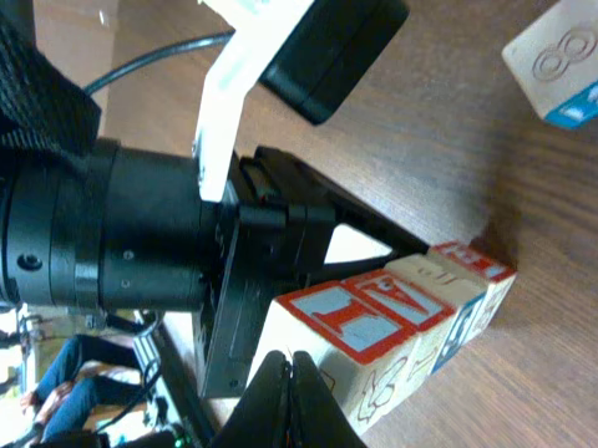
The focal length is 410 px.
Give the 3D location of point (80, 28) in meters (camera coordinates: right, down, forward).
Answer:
(-0.343, -0.308, 0.619)

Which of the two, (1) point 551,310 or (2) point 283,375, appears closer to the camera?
(2) point 283,375

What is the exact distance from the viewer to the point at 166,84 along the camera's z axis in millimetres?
483

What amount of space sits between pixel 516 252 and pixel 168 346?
0.420 metres

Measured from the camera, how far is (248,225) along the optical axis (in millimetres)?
103

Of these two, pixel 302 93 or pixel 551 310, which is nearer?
pixel 302 93

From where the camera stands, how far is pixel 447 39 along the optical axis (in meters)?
0.198

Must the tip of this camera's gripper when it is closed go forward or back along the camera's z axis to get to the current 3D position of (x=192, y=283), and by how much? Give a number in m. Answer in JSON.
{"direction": "forward", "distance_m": 0.035}

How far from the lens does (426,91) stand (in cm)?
20.7

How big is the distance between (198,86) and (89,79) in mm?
364

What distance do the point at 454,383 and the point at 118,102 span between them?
0.639 metres

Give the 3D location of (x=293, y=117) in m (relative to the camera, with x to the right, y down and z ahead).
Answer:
(-0.004, -0.077, 0.293)

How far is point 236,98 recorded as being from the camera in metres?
0.109

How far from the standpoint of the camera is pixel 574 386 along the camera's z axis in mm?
159

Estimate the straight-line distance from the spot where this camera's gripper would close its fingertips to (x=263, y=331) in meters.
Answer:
0.017

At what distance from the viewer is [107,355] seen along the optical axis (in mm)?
1602

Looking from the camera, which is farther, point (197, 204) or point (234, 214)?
point (197, 204)

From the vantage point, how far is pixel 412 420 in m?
0.218

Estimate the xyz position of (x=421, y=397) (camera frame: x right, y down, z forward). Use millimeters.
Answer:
(64, 91, 213)

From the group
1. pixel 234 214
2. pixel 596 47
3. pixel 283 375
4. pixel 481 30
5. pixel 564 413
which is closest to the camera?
pixel 283 375

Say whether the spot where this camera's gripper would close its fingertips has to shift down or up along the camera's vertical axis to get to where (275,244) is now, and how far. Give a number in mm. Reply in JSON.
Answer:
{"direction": "up", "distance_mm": 29}

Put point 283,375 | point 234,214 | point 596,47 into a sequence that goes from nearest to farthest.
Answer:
point 283,375 → point 234,214 → point 596,47

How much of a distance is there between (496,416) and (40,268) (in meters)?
0.192

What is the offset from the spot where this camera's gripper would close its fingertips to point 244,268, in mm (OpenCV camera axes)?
(-12, -23, 12)

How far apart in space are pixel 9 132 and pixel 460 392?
20.8 centimetres

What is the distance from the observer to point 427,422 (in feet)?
0.691

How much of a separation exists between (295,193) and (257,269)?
0.085 ft
